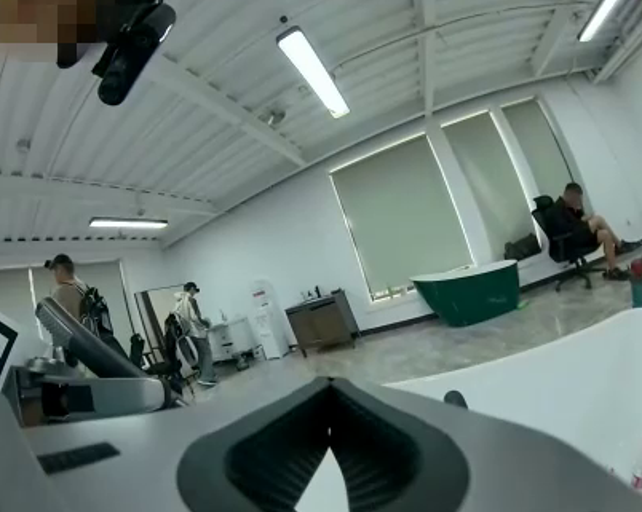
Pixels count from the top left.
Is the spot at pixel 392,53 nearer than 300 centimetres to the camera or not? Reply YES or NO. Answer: YES
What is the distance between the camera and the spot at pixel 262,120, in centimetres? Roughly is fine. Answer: 254 centimetres
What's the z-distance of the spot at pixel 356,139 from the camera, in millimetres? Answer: 3174 millimetres
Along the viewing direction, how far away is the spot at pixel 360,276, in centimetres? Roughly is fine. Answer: 352 centimetres
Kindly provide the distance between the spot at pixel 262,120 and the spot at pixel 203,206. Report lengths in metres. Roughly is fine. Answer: 2.06 metres
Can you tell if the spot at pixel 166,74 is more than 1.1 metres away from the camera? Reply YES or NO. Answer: YES
